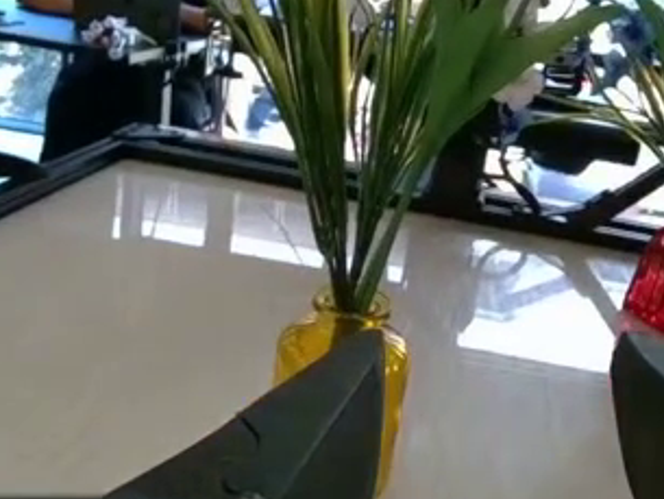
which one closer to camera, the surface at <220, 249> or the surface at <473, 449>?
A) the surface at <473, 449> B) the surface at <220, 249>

A

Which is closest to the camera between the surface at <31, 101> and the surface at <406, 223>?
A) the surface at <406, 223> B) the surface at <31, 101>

A

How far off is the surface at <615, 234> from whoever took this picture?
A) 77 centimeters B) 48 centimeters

A

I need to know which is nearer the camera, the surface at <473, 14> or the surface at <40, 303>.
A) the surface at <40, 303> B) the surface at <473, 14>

B

